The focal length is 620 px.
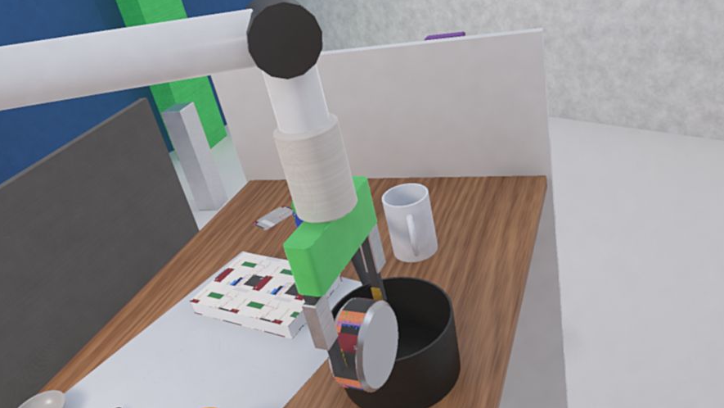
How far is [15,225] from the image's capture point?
119.8 cm

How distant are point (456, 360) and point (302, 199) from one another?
420mm

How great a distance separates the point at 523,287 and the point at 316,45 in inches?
26.28

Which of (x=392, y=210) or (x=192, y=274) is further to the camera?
(x=192, y=274)

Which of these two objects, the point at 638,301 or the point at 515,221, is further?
the point at 638,301

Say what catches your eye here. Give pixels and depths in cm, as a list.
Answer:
- can [366, 343]: 55.2 cm
- book [256, 296]: 103.3 cm
- card [273, 217]: 131.9 cm
- mug [410, 222]: 100.5 cm

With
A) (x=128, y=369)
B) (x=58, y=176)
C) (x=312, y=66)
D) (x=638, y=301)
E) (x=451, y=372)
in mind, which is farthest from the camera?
(x=638, y=301)

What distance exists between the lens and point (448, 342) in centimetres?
77.4

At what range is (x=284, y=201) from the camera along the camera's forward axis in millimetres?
1374

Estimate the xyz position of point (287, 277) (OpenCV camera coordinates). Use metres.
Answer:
(-0.128, 0.126, 1.062)

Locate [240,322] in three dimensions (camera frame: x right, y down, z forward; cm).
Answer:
(-19.9, 19.4, 101.4)

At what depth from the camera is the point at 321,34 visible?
42.6cm

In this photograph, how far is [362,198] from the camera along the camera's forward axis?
1.790ft

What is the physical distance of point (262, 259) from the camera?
113.1cm

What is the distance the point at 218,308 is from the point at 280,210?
0.361 meters

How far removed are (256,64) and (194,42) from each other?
4.4 cm

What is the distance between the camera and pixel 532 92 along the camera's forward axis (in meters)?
1.155

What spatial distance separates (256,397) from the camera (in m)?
0.865
